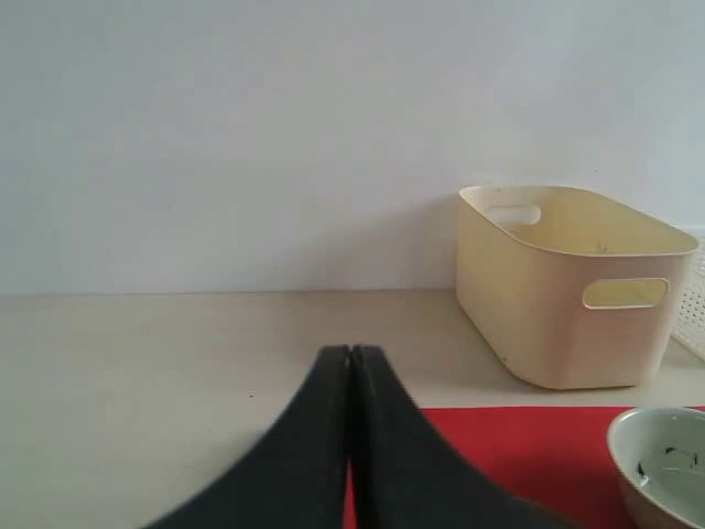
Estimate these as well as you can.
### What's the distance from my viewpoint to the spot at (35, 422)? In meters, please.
0.450 meters

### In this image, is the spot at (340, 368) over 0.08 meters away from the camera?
yep

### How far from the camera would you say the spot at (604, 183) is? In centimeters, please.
67.5 centimeters

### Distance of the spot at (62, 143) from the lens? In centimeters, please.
60.6 centimeters

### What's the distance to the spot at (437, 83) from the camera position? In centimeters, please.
61.2 centimeters

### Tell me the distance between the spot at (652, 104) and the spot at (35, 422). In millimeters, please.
711 millimeters

